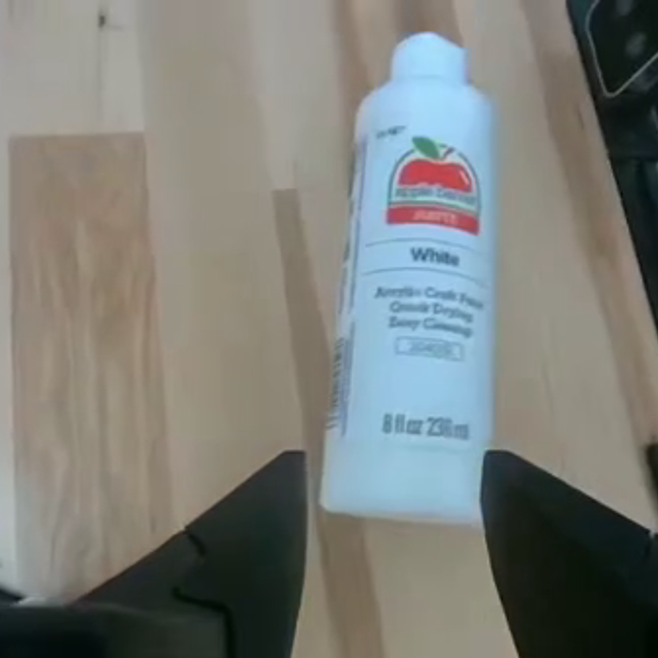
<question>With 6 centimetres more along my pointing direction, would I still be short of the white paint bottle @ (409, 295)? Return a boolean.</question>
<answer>True</answer>
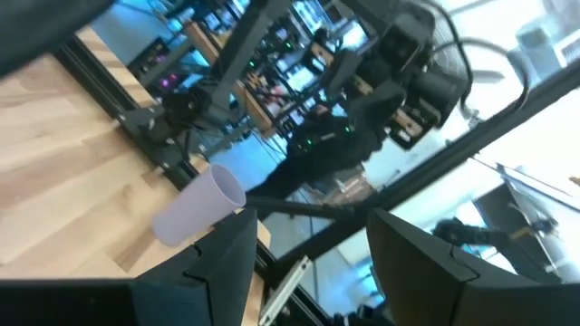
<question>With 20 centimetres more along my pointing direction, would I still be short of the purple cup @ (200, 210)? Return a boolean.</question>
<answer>True</answer>
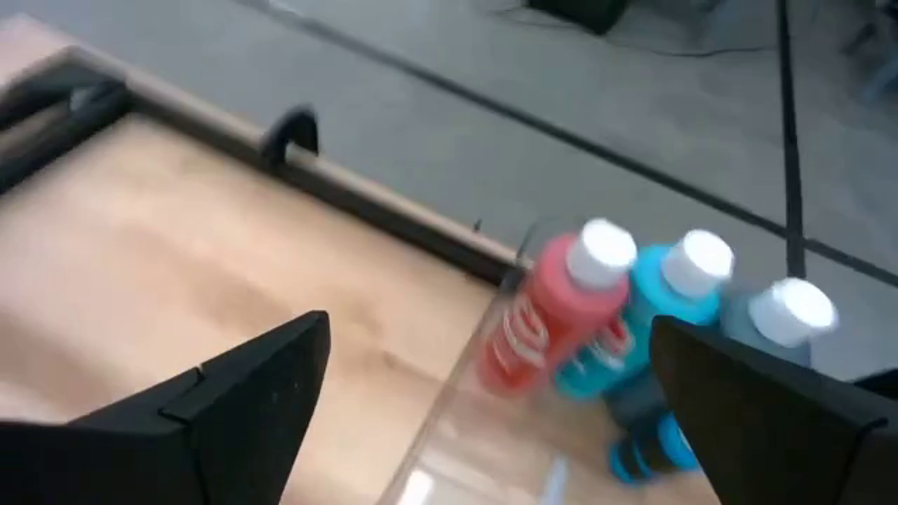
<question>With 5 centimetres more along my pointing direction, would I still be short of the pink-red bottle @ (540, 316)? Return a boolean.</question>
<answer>True</answer>
